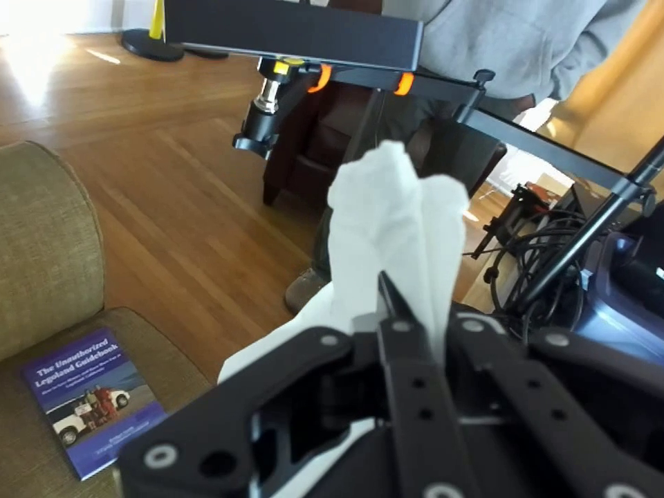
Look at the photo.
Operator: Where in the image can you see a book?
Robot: (93, 401)
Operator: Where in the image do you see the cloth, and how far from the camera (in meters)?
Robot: (393, 214), 0.16 m
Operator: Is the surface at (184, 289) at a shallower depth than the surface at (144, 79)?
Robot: Yes
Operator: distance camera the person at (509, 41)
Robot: 1.02 m
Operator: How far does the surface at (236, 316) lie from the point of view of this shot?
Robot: 1.66 m
